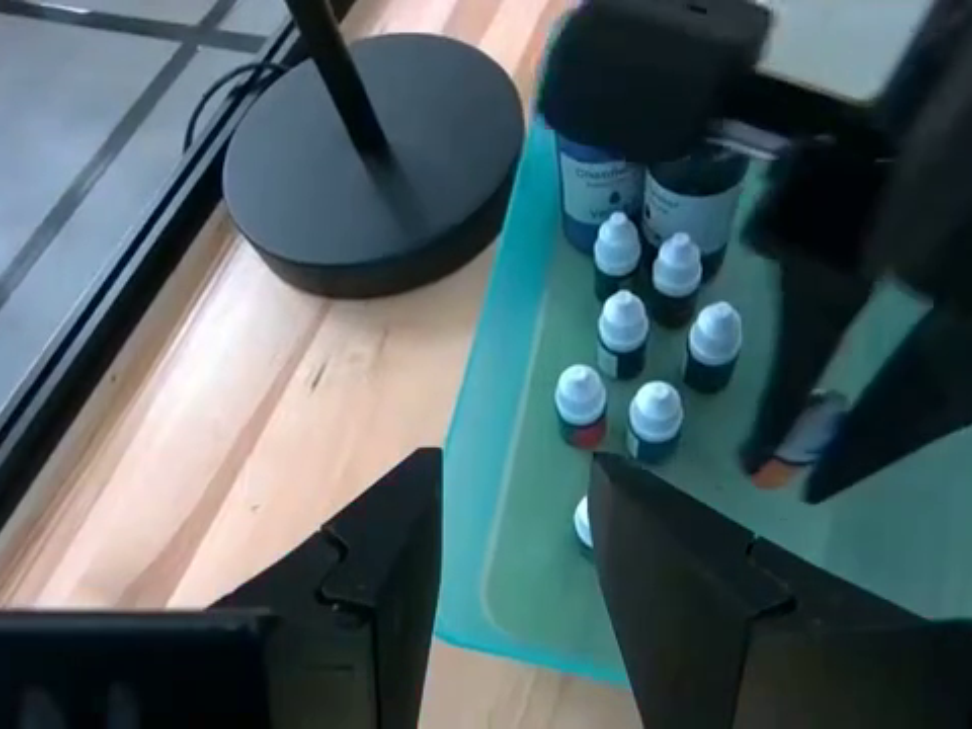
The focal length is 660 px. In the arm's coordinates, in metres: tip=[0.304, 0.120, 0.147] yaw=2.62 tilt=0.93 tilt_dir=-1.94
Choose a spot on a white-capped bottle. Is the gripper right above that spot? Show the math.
White-capped bottle: at (655, 403)
Where the gripper would land: (581, 640)
Offset right in the image ≈ 0.033 m
Offset up in the image ≈ 0.065 m
Image right, in the arm's axes = (cos(yaw), sin(yaw)) = (cos(2.62), sin(2.62)) = (-0.867, 0.498)
Image up, in the arm's axes = (-sin(yaw), cos(yaw)) = (-0.498, -0.867)
Move = offset right × image right + offset up × image up = 0.033 × (-0.867, 0.498) + 0.065 × (-0.498, -0.867) = (-0.061, -0.040) m
New position = tip + move = (0.304, 0.120) + (-0.061, -0.040) = (0.243, 0.080) m
Distance to move = √((-0.061)² + (-0.040)²) = 0.073 m
Lined up (within 0.02 m)? 0.073 ≥ 0.02, so no
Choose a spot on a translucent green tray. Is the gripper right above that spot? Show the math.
Translucent green tray: at (970, 533)
Where the gripper would land: (581, 640)
Offset right in the image ≈ 0.134 m
Offset up in the image ≈ 0.028 m
Image right, in the arm's axes = (cos(yaw), sin(yaw)) = (cos(2.62), sin(2.62)) = (-0.867, 0.498)
Image up, in the arm's axes = (-sin(yaw), cos(yaw)) = (-0.498, -0.867)
Move = offset right × image right + offset up × image up = 0.134 × (-0.867, 0.498) + 0.028 × (-0.498, -0.867) = (-0.130, 0.042) m
New position = tip + move = (0.304, 0.120) + (-0.130, 0.042) = (0.174, 0.162) m
Distance to move = √((-0.130)² + 0.042²) = 0.137 m
Lined up (within 0.02 m)? 0.137 ≥ 0.02, so no
